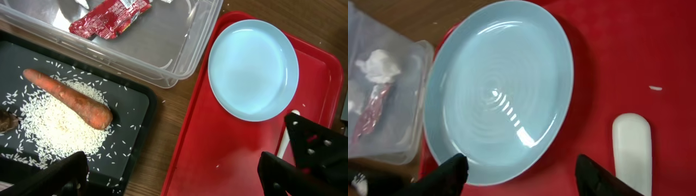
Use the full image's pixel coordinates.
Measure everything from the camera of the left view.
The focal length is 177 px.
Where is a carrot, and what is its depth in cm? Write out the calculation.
Location: (68, 98)
Endpoints: (28, 69), (109, 123)
Size in the image = √((109 - 28)² + (123 - 69)²) = 97 px
Physical size ≈ 14.5 cm
Distance = focal length × physical size / size in the image = 177 × 14.5 / 97 = 26.5 cm
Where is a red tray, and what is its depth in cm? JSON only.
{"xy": [218, 158], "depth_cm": 32.5}
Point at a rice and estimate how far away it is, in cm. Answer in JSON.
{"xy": [54, 127], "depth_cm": 27.1}
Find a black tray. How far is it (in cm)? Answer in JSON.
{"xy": [136, 108], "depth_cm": 29.7}
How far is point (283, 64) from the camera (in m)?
0.339
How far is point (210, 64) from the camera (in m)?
0.310
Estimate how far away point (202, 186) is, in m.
0.319
